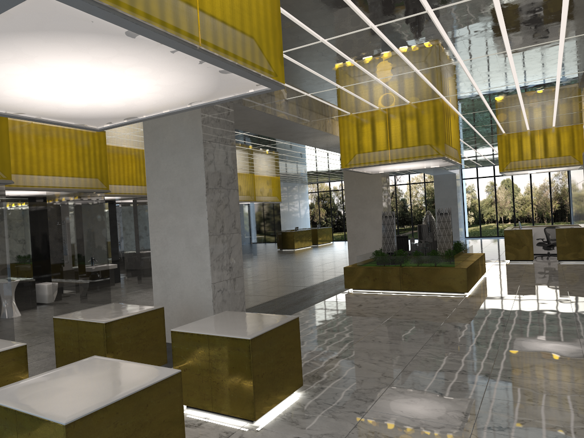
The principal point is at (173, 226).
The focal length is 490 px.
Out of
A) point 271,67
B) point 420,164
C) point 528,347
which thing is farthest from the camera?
point 420,164

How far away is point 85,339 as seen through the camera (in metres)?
8.05

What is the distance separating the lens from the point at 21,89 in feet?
16.7

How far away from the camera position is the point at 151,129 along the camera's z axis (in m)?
11.0

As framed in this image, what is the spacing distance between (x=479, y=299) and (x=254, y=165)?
1706cm

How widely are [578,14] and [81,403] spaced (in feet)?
34.2

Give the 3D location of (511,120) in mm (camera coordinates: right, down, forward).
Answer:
(13034, -4102, 18773)

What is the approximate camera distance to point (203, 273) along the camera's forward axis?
33.7 ft

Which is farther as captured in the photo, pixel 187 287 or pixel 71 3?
pixel 187 287

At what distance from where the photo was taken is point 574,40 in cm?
990

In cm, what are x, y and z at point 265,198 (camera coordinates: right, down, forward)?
(695, -214, 3682)

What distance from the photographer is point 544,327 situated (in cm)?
1032

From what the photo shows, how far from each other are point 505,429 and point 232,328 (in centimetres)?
341

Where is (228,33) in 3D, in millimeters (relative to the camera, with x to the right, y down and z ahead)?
(530, -1824, 4612)

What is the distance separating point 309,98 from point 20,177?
332 inches

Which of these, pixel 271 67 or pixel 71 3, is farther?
pixel 271 67

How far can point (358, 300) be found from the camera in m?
14.8

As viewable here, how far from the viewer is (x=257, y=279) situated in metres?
21.3

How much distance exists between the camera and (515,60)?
11.0 meters

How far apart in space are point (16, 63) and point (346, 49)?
749cm

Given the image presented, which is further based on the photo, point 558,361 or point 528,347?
point 528,347

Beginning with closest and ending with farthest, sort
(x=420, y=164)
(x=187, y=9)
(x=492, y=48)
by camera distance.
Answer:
(x=187, y=9) < (x=492, y=48) < (x=420, y=164)

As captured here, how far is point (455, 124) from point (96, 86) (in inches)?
612
